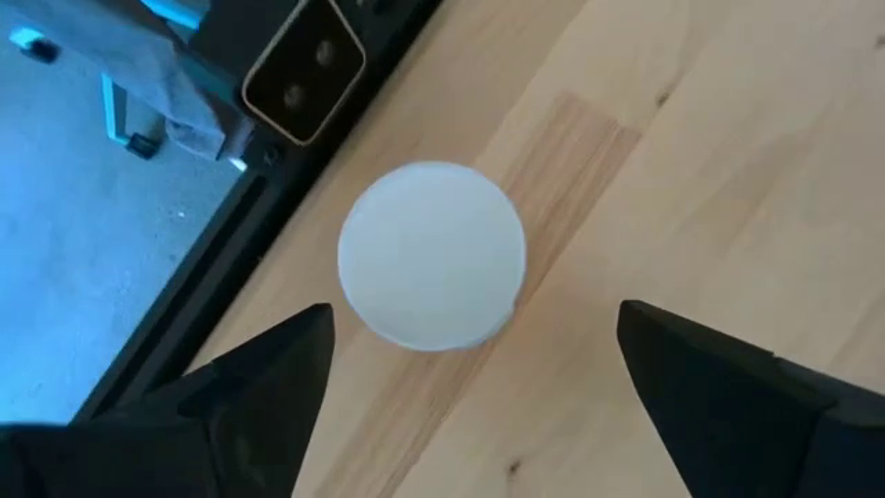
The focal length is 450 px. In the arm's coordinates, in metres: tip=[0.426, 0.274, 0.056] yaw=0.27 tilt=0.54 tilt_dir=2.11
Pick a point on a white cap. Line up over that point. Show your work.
White cap: pixel (432, 242)
Spot straight below the gripper: (484, 324)
Offset right in the image ≈ -0.011 m
Offset up in the image ≈ 0.019 m
Image right, in the arm's axes = (cos(yaw), sin(yaw)) = (cos(0.27), sin(0.27)) = (0.964, 0.267)
Image up, in the arm's axes = (-sin(yaw), cos(yaw)) = (-0.267, 0.964)
Move = offset right · image right + offset up · image up = -0.011 · (0.964, 0.267) + 0.019 · (-0.267, 0.964) = (-0.016, 0.015) m
Goal = tip + move = (0.426, 0.274) + (-0.016, 0.015) = (0.410, 0.289) m
Length of the move = √((-0.016)² + 0.015²) = 0.022 m
Lined up before moving (within 0.02 m)? 0.022 ≥ 0.02, so no
